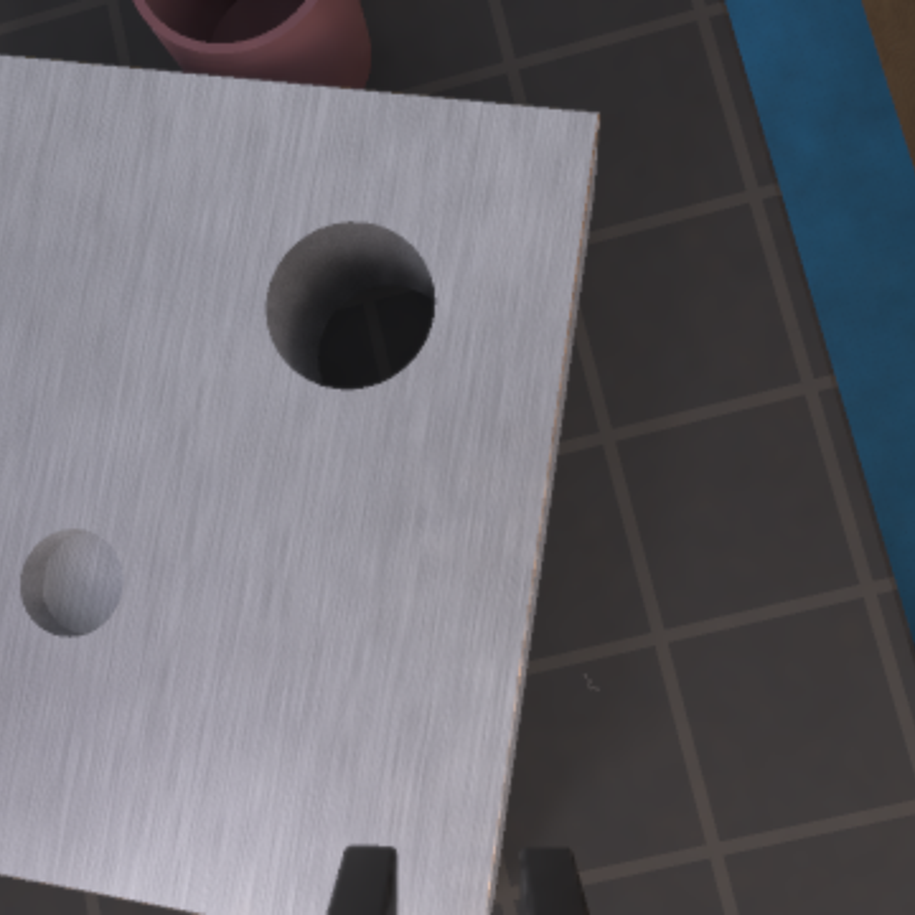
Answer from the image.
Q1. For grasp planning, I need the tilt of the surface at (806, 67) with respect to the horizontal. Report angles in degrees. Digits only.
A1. 0

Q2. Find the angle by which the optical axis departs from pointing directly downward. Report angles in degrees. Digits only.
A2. 9

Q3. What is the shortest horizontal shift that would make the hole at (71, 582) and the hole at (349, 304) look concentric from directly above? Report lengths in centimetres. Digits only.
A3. 9.2

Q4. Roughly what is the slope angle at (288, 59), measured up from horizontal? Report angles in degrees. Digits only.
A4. 90

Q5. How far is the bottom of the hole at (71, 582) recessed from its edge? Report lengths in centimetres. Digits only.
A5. 1.1

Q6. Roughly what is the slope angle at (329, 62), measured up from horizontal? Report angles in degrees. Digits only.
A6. 89

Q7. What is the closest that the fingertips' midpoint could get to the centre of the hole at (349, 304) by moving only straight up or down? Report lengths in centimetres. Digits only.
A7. 11.3

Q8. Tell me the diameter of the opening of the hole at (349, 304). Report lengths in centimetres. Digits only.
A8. 4.0

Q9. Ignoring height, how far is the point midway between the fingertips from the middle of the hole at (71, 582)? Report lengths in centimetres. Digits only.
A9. 10.8

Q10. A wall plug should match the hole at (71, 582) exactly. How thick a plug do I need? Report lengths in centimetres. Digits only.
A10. 2.5

